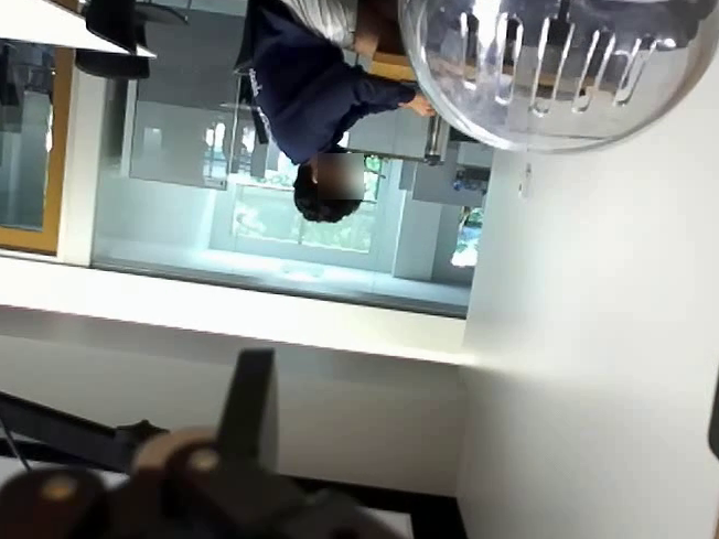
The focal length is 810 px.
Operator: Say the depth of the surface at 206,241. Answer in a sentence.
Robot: The surface at 206,241 has a depth from the camera of 5.54 meters.
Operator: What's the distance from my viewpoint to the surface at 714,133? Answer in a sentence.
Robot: The distance between the lens and the surface at 714,133 is 1.98 meters.
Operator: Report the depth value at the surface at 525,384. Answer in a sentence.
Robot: The camera is separated from the surface at 525,384 by 3.46 meters.
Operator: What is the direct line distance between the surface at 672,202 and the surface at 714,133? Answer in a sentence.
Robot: Between the surface at 672,202 and the surface at 714,133, the distance is 0.26 meters.
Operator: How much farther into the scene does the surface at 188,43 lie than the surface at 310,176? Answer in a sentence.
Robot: The additional distance from the camera to the surface at 188,43, beyond the surface at 310,176, is 2.08 meters.
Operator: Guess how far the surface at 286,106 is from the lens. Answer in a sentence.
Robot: Along the camera's viewing axis, the surface at 286,106 is 3.07 meters out.
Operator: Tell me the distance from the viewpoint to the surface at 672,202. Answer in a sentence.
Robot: The surface at 672,202 appears at a camera distance of 2.19 meters.
